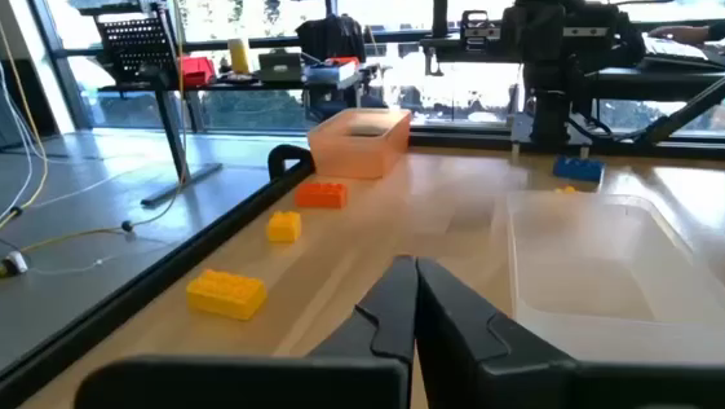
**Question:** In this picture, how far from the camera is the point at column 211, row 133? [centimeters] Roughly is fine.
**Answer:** 367

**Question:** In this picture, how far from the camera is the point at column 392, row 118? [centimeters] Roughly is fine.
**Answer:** 81

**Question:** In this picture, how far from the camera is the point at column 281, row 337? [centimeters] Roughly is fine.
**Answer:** 34

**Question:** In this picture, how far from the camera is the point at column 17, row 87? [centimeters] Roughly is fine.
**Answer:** 338

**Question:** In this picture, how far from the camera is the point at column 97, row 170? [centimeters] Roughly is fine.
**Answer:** 332

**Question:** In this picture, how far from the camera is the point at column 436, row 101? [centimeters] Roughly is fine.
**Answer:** 246

